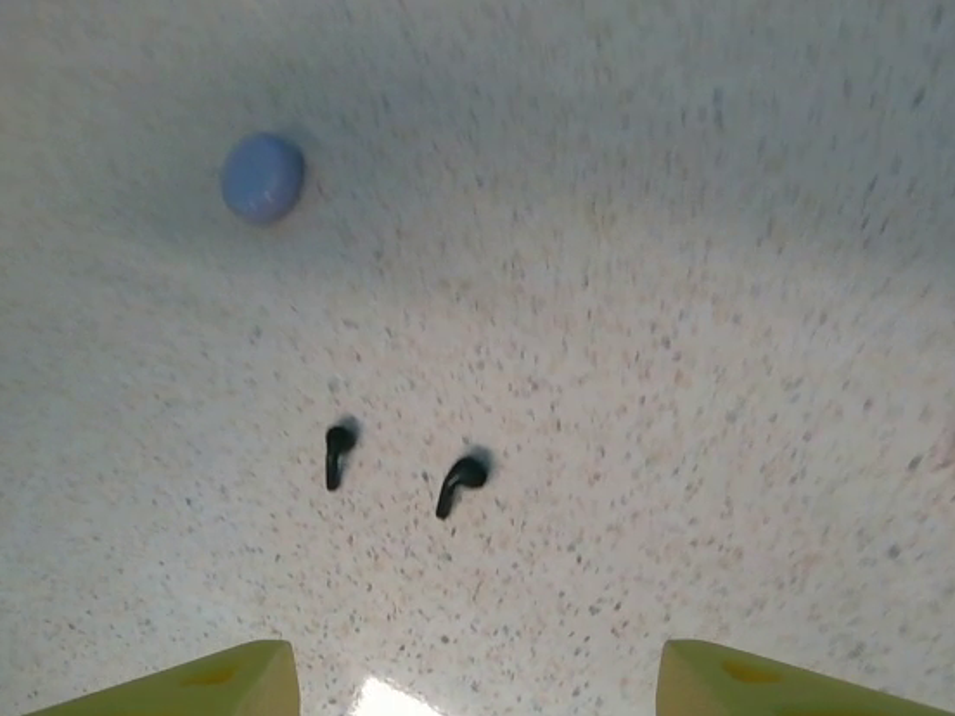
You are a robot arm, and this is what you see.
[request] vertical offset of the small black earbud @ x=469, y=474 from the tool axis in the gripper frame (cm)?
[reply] down 8 cm
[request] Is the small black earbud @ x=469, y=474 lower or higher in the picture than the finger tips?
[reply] higher
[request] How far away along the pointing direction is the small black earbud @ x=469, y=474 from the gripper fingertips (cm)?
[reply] about 19 cm
